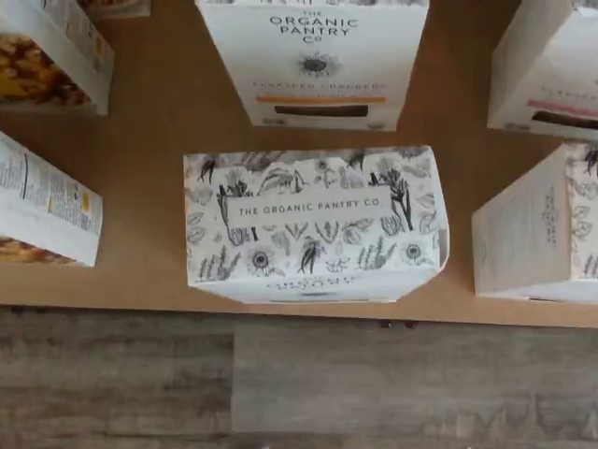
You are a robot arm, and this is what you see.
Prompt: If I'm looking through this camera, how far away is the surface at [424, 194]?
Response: around 25.7 cm

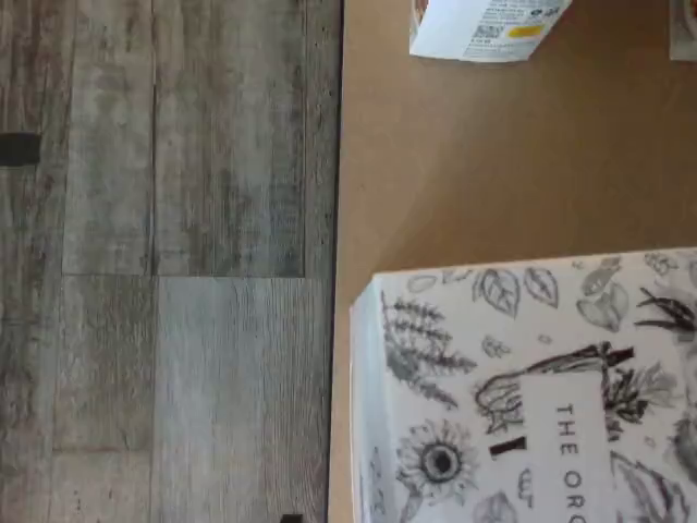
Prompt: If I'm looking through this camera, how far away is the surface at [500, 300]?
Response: around 12.3 cm

